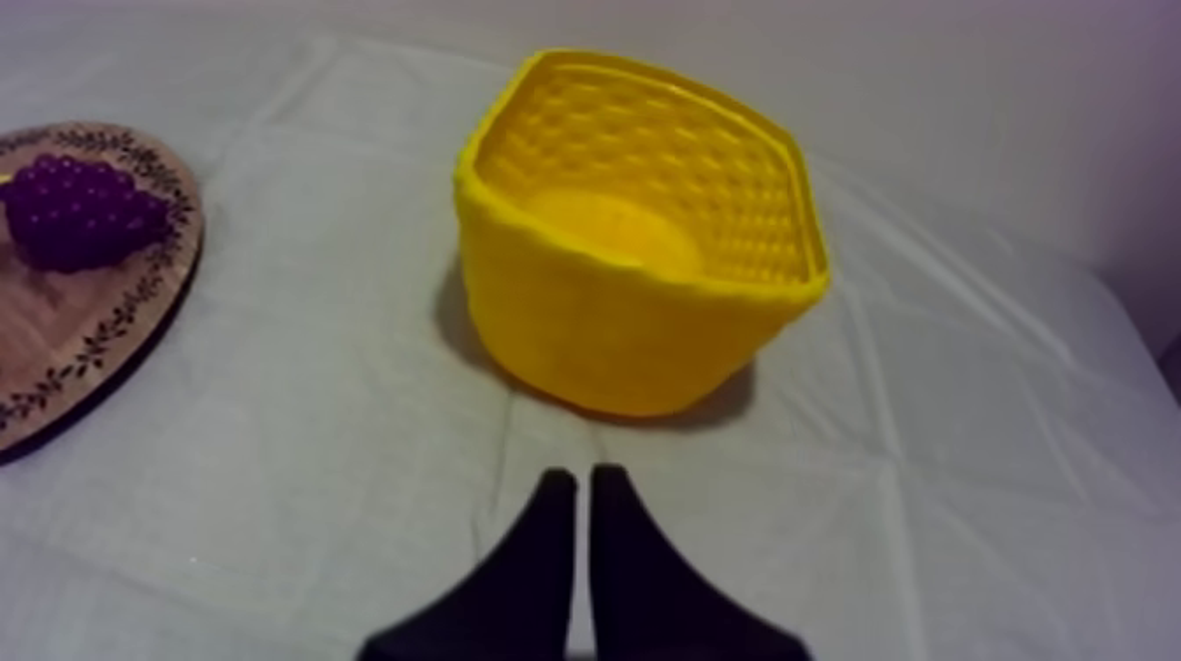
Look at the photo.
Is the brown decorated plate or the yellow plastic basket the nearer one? the brown decorated plate
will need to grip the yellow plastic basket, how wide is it approximately 15.9 cm
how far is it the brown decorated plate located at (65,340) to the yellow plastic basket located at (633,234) approximately 35.8 cm
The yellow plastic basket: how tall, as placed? approximately 10.6 cm
